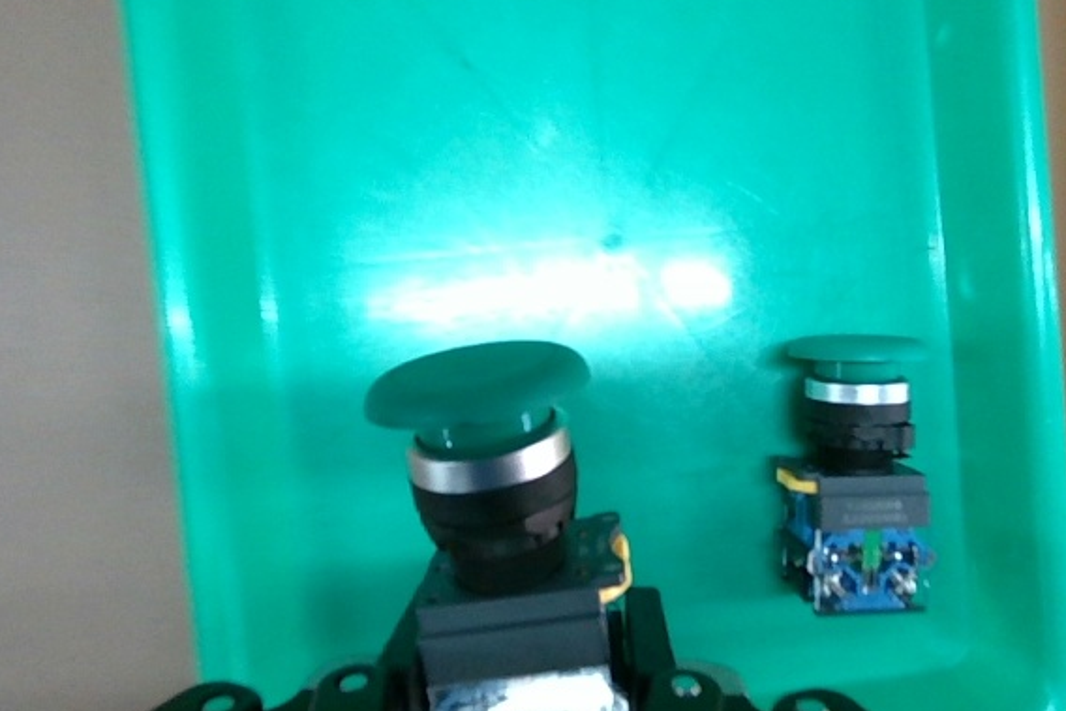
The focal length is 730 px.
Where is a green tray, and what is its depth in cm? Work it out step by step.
Pixel: (267, 194)
Edge pixels: (166, 341), (1059, 341)
Size in the image = 1059 − 166 = 893 px
Actual size ≈ 25.0 cm
Distance from the camera = focal length × actual size ÷ size in the image = 730 × 25.0 ÷ 893 = 20.4 cm
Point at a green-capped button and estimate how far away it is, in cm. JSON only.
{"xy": [479, 385], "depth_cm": 14.0}
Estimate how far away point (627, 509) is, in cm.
22.7
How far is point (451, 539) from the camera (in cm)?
13.2
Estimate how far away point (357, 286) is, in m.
0.219
